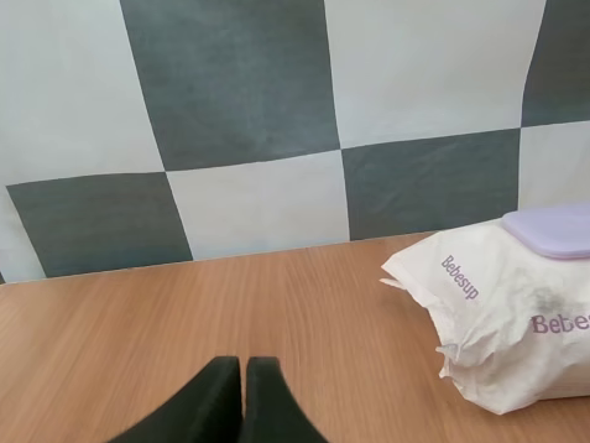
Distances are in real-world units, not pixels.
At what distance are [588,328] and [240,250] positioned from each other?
0.304 metres

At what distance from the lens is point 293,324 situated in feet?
1.199

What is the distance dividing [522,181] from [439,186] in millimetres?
75

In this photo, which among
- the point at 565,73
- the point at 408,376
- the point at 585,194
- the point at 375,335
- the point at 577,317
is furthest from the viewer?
the point at 585,194

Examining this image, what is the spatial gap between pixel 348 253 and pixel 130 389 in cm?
22.1

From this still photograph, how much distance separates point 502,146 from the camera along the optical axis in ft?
1.398

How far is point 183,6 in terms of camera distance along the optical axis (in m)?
0.374

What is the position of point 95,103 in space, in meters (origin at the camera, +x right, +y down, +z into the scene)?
(-0.168, -0.100, 0.410)

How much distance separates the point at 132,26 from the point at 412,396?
13.32 inches

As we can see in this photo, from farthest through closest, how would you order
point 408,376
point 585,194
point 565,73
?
point 585,194 > point 565,73 > point 408,376

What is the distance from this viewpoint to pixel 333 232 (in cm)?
45.7

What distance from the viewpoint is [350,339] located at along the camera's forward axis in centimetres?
34.2

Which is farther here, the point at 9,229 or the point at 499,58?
the point at 9,229

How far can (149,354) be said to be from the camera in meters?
0.356

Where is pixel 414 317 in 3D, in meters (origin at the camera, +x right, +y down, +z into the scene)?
(0.089, 0.071, 0.352)

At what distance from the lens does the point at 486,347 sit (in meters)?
0.250

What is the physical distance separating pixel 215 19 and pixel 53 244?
0.272 m

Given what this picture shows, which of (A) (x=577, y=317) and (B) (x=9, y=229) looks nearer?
(A) (x=577, y=317)

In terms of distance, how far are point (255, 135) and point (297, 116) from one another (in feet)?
0.130

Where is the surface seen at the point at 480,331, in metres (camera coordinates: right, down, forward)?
(0.098, 0.058, 0.252)

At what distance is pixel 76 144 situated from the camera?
1.402 ft

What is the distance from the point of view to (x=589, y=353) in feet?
0.807

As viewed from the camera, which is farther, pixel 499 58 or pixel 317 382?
pixel 499 58
